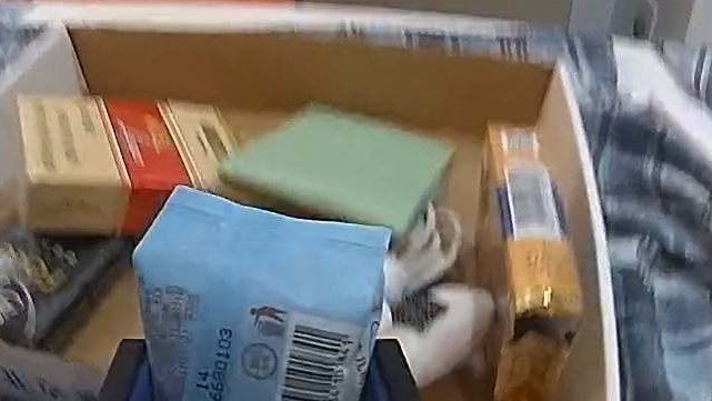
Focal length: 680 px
1. When the light blue tissue pack at column 261, row 307 is moved over to the box at column 101, row 161, does it end up farther from the camera or closer to it?
Farther.
2. which direction does the box at column 101, row 161 need to be dragged to reach the light blue tissue pack at column 261, row 307, right or left?
Right.
3. Can you tell me if the box at column 101, row 161 is narrow enough for a gripper that opens to 5.5 cm?
No.
4. The box at column 101, row 161 remains still. In the picture, must the light blue tissue pack at column 261, row 307 travel down or up to get to it?
Up.
